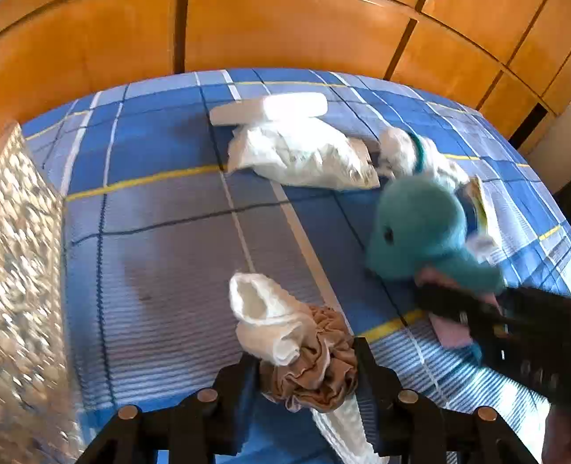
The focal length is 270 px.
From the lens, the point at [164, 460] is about 84 millimeters away.
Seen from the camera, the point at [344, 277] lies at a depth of 171 millimeters.
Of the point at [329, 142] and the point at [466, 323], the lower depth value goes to the point at [466, 323].
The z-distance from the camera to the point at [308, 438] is 105 millimeters.
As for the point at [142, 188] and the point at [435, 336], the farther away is the point at [142, 188].
